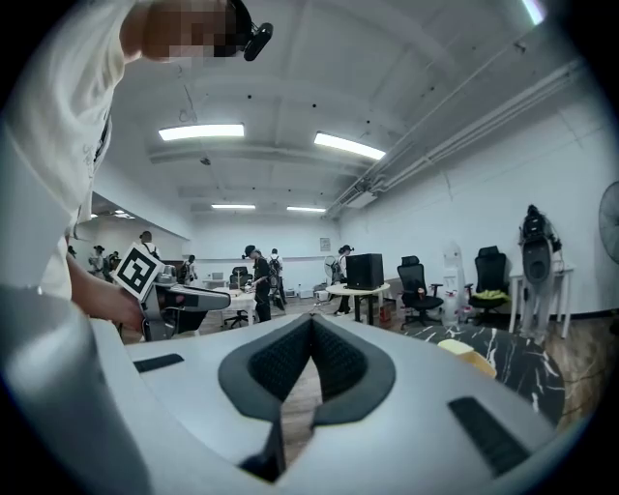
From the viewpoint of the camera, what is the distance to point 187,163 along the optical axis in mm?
2498

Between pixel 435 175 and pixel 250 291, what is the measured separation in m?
3.958

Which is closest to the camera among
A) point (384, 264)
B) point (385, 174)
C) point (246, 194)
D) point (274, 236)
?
point (385, 174)

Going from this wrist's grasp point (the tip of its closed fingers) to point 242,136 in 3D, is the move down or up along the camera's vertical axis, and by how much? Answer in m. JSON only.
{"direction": "up", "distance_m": 2.154}

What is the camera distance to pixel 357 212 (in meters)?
4.782

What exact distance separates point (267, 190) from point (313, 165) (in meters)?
1.831

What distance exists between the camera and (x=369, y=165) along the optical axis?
313.6 cm

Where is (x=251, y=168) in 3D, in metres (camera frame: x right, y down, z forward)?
(-1.407, -1.850, 3.118)

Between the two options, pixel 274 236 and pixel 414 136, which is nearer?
pixel 414 136

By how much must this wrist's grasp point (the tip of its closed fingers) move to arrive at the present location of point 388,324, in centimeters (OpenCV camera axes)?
(131.5, 127.3, 202.0)

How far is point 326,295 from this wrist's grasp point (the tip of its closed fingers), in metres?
4.428

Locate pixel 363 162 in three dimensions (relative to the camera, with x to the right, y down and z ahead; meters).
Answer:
(1.254, -1.996, 3.121)

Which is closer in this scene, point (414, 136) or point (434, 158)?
point (434, 158)

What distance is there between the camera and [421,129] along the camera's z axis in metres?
1.856

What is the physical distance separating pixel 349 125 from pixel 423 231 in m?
2.545

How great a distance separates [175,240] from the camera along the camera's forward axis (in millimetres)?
3527

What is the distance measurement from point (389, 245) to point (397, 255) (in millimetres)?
387

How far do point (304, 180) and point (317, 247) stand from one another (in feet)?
8.636

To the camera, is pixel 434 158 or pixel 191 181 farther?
pixel 191 181

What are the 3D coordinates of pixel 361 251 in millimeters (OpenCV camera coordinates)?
(1640, 192, 4608)

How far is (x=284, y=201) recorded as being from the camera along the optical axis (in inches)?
176.07

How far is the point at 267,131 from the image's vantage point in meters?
2.251

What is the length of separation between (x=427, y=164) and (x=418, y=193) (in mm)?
745

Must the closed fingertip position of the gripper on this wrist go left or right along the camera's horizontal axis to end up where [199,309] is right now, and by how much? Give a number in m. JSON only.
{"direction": "left", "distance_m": 0.168}

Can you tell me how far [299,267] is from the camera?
5301 millimetres

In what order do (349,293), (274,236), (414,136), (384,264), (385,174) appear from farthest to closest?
(274,236)
(384,264)
(385,174)
(414,136)
(349,293)

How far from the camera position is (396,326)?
1995 millimetres
